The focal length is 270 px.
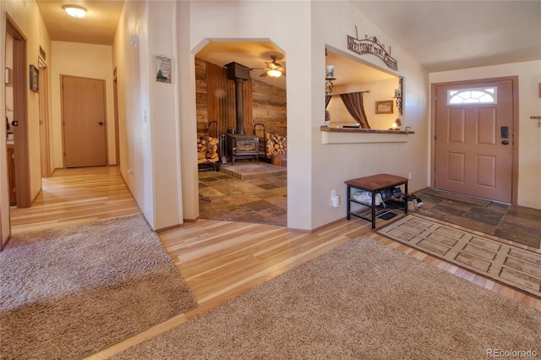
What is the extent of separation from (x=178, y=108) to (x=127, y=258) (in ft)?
4.70

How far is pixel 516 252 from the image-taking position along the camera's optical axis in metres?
2.22

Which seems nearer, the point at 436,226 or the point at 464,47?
the point at 436,226

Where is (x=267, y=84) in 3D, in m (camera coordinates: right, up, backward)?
(-0.08, 2.58, -7.16)

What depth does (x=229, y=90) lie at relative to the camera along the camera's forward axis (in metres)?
6.34

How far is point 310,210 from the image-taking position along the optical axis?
2551mm

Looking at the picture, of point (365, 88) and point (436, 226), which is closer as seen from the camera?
point (436, 226)

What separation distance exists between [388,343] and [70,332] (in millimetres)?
1491

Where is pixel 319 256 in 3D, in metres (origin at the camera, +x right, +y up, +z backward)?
(0.39, -0.60, -2.09)

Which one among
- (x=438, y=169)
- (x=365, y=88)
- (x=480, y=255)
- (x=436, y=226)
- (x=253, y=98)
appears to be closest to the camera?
(x=480, y=255)

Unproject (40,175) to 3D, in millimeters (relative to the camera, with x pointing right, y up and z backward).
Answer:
(-3288, 66, -3805)

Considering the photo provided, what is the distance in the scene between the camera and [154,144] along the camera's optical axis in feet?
8.05

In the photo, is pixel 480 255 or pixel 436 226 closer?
pixel 480 255

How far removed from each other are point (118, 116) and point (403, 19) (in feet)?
15.8

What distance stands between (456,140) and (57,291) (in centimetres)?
530

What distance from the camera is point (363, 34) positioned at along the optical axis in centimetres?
298

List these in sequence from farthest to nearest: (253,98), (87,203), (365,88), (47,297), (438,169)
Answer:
(253,98) > (365,88) > (438,169) > (87,203) > (47,297)

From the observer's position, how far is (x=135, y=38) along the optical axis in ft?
9.35

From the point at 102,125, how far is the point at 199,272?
18.5 feet

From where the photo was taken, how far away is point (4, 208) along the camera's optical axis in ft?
7.11

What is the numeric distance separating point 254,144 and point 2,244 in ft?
15.6

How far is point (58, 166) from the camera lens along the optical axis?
5.76 meters

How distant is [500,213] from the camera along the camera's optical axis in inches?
133
